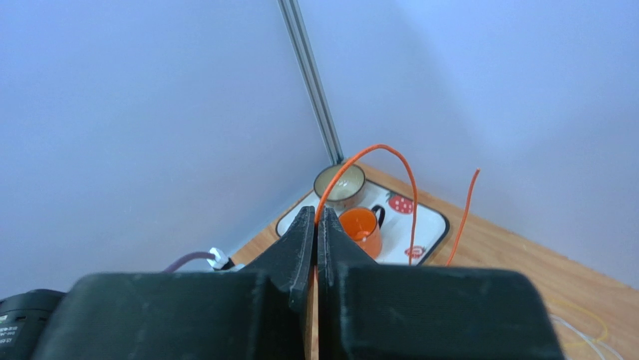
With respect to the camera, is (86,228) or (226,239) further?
(226,239)

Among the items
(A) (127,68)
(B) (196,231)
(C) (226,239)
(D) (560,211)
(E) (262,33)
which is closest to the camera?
(D) (560,211)

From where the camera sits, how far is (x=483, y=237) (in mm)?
653

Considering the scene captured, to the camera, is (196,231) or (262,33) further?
(196,231)

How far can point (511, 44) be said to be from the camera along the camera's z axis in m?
0.43

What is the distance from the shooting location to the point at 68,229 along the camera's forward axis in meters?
0.61

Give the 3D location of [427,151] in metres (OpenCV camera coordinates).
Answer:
(0.239, -0.058, 0.685)

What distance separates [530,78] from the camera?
43.3cm

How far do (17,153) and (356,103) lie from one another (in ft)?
2.14

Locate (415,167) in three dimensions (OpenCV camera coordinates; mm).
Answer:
(234, -27, 752)

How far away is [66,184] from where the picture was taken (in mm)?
580

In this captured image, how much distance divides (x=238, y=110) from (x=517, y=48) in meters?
0.55

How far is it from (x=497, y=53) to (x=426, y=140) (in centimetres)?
24.3

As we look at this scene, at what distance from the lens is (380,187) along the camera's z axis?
82.6 cm

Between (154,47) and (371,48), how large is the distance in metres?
0.41

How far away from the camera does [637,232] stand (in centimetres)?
45.7

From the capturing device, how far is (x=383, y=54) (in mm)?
607
